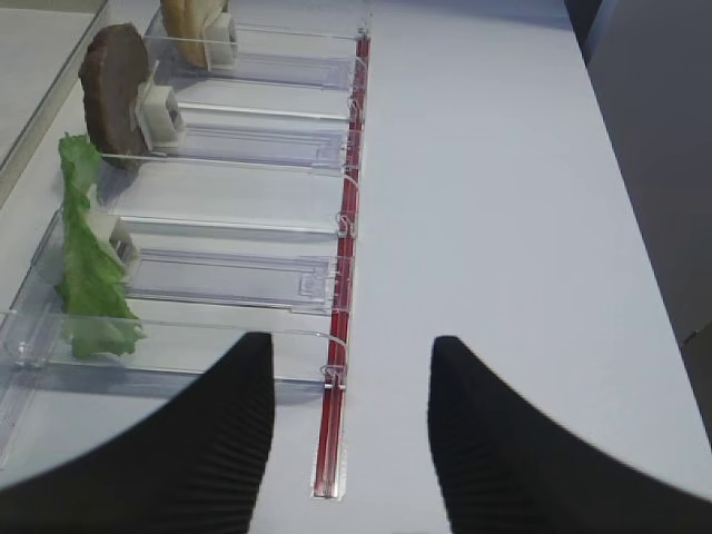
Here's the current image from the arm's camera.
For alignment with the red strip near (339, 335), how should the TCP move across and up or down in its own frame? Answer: Left by 10 mm, down by 95 mm.
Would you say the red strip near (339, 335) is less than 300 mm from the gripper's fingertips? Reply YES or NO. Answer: YES.
